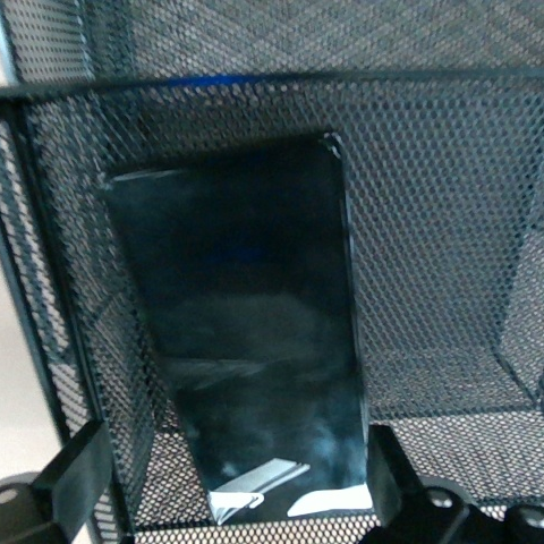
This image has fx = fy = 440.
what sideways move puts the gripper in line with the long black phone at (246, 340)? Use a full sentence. I need to move sideways to line up with the long black phone at (246, 340), and the move is 0.2 cm right.
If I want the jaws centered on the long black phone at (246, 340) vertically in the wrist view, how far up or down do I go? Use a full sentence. Aligning the fingers with the long black phone at (246, 340), as seen in the wrist camera, takes a vertical move of 3.7 cm up.
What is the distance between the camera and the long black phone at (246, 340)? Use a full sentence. The long black phone at (246, 340) has a depth from the camera of 15.3 cm.
